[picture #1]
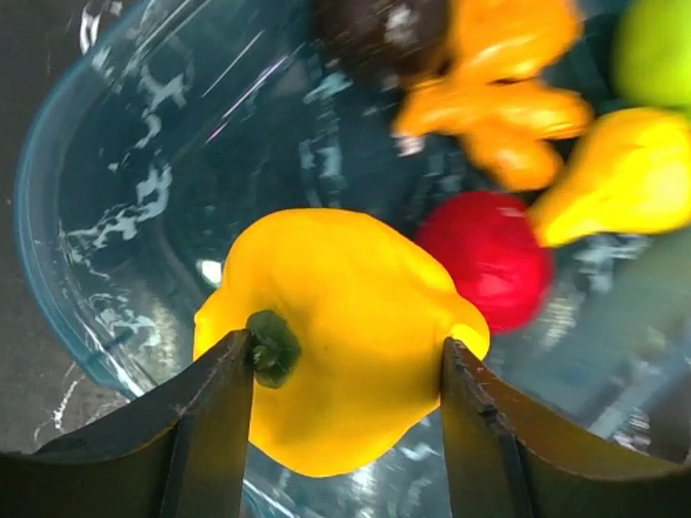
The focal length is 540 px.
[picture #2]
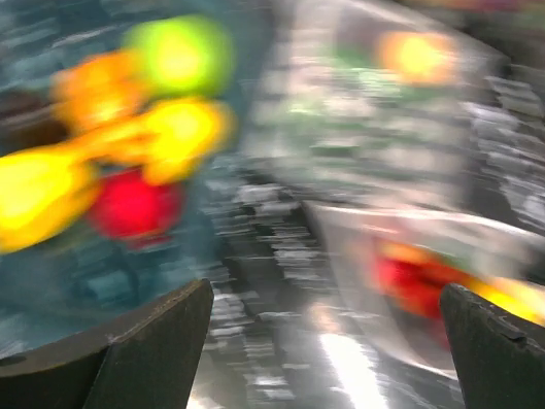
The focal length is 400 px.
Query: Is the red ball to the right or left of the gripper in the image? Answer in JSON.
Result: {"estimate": "left"}
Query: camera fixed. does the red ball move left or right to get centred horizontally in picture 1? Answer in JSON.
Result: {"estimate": "left"}
